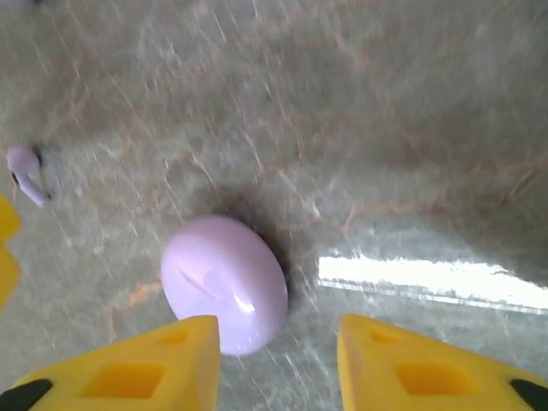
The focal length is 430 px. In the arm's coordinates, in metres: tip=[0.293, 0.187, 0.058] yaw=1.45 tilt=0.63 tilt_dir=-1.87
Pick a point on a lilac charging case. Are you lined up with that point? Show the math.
Lilac charging case: pixel (221, 272)
Where the gripper would land, going straight down: (360, 254)
Error right in the picture ≈ -0.035 m
Error up in the picture ≈ -0.008 m
Picture right, in the arm's axes = (cos(yaw), sin(yaw)) = (cos(1.45), sin(1.45)) = (0.121, 0.993)
Picture up, in the arm's axes = (-sin(yaw), cos(yaw)) = (-0.993, 0.121)
Move = error right × picture right + error up × picture up = -0.035 × (0.121, 0.993) + (-0.008) × (-0.993, 0.121) = (0.004, -0.036) m
Target = tip + move = (0.293, 0.187) + (0.004, -0.036) = (0.297, 0.151) m
Length of the move = √(0.004² + (-0.036)²) = 0.036 m
Lined up (within 0.02 m)? 0.036 ≥ 0.02, so no
